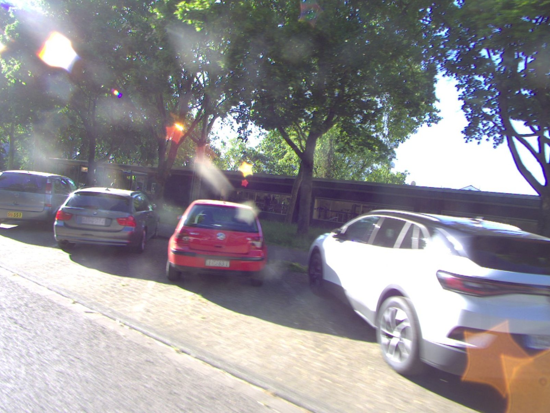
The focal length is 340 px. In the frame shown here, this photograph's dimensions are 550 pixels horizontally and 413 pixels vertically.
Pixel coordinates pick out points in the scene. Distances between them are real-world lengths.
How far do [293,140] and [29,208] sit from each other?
29.2ft

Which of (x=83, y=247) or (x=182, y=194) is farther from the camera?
(x=182, y=194)

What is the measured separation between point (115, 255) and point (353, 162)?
152ft

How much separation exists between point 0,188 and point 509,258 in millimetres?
11497

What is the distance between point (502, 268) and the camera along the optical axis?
8.97 ft

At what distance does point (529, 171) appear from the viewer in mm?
10102

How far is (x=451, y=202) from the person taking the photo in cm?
2227

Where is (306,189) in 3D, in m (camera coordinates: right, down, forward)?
(1.34, -0.71, 14.36)

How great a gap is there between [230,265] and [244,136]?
17.0m

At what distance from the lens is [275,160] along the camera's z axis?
6162 cm

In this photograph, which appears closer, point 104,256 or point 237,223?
point 237,223

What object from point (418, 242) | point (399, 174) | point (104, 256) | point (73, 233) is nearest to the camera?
point (418, 242)

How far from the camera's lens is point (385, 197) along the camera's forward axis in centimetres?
2453

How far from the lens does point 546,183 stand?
9661 millimetres

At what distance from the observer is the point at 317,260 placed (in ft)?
19.8

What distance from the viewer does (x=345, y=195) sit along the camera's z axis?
2603 cm

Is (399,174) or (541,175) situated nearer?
(541,175)

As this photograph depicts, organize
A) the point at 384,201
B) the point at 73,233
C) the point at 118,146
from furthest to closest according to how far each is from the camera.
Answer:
the point at 118,146
the point at 384,201
the point at 73,233

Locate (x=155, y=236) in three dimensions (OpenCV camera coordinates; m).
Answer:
(-3.74, 0.90, 10.79)

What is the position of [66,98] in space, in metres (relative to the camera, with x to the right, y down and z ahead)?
(-13.90, -6.93, 23.37)

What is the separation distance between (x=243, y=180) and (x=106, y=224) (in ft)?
71.1

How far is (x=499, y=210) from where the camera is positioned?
20877 millimetres

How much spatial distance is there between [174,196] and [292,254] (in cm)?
2738
